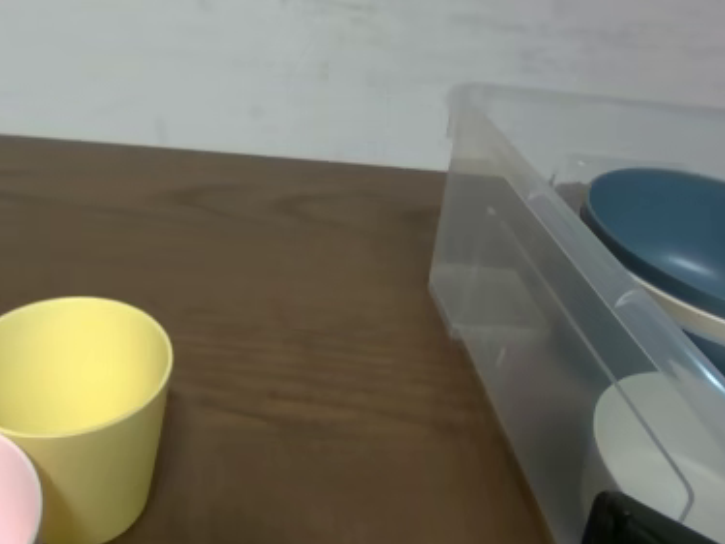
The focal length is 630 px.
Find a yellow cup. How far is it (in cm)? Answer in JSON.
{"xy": [66, 364], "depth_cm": 27.4}
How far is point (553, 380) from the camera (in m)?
0.28
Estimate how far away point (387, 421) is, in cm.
34.3
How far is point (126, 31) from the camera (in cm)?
54.0
